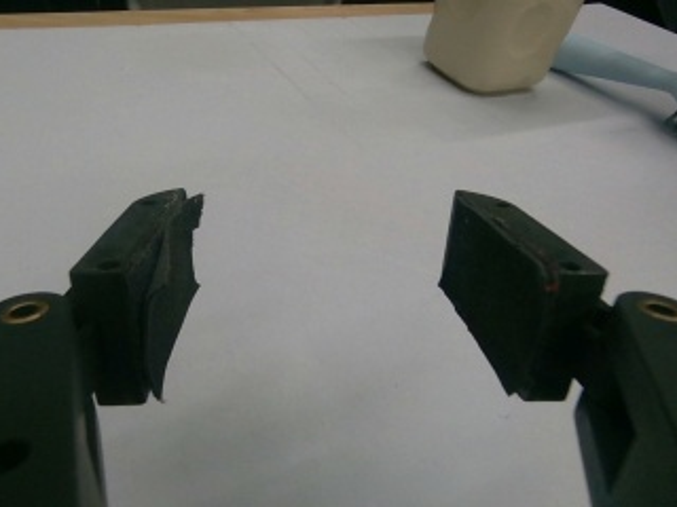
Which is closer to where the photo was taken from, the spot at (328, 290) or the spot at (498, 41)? The spot at (328, 290).
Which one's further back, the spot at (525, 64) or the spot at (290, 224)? The spot at (525, 64).
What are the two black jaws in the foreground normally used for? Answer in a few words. Gripping and holding objects
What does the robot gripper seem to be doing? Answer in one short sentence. The gripper is open and holding nothing, perhaps about to reach for something on the table.
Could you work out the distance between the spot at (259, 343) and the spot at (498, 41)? ~0.279 metres.
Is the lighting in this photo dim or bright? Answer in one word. Dim
